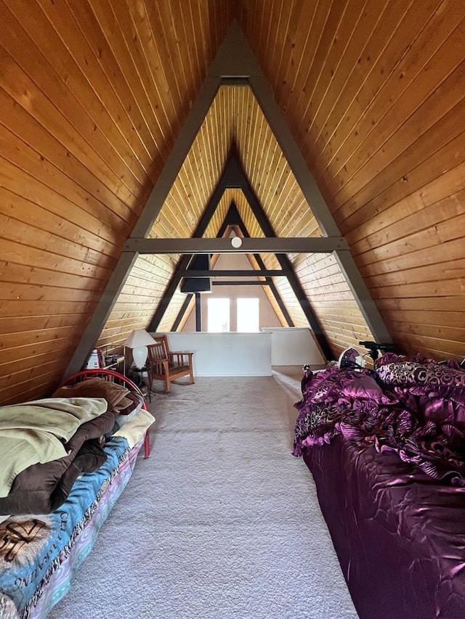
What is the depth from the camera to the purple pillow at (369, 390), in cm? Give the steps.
Opposite edges: (342, 391), (396, 402)
True size parallel to the image plane ≈ 37.9 cm
Size in the image = √((396 - 342)² + (402 - 391)²) = 55 px
Focal length ≈ 280 px
Depth = focal length · true size / size in the image = 280 · 37.9 / 55 = 192.9 cm
